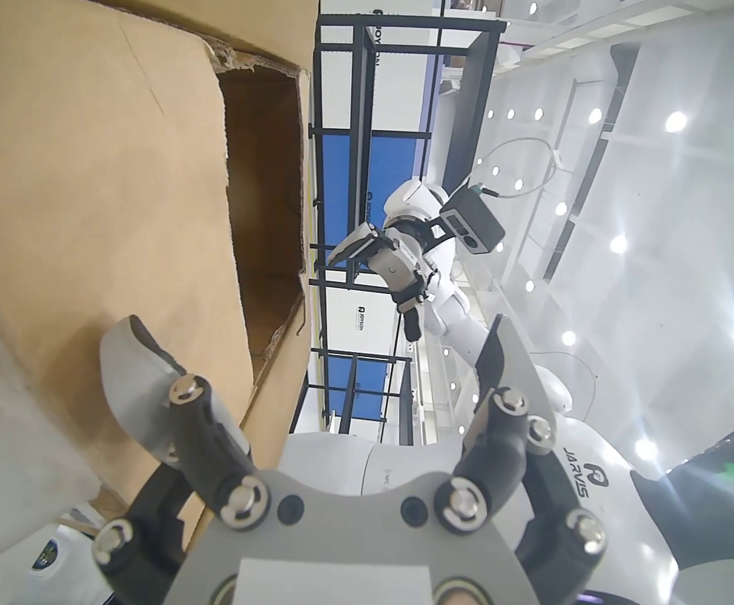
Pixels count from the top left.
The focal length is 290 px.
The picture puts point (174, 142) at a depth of 0.10m.
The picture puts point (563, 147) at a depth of 4.44m.
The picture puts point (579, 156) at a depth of 4.26m.
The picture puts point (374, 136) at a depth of 2.72m.
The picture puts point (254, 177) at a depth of 0.32m.
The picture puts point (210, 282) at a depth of 0.14m.
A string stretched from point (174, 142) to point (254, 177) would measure 0.25m.
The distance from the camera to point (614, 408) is 4.22m.
